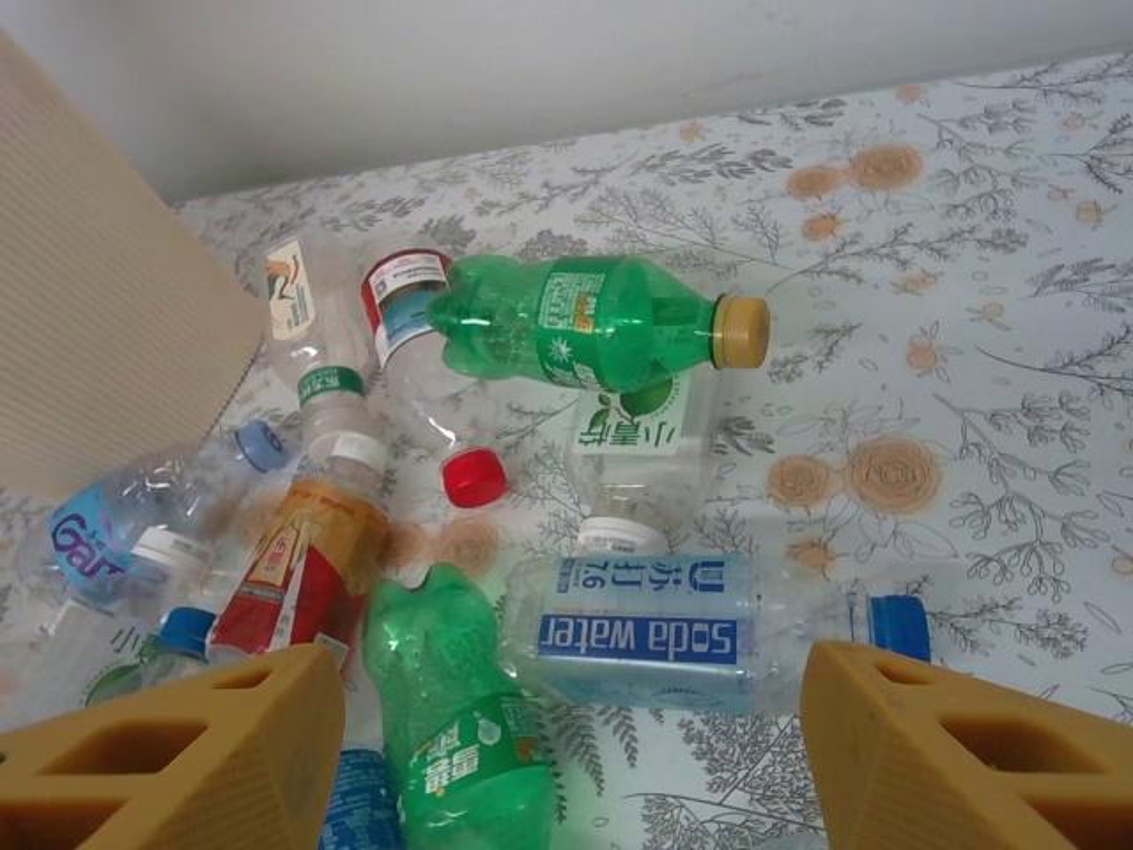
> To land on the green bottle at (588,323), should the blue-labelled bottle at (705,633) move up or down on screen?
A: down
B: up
B
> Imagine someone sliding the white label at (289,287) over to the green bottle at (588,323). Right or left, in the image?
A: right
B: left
A
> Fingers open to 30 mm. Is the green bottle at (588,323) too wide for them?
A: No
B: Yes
B
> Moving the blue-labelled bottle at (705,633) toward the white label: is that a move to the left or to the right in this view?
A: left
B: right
A
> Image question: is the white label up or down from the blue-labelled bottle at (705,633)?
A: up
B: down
A
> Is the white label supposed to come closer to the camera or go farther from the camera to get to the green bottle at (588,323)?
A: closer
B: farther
A
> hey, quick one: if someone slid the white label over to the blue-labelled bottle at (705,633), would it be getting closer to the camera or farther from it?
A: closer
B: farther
A
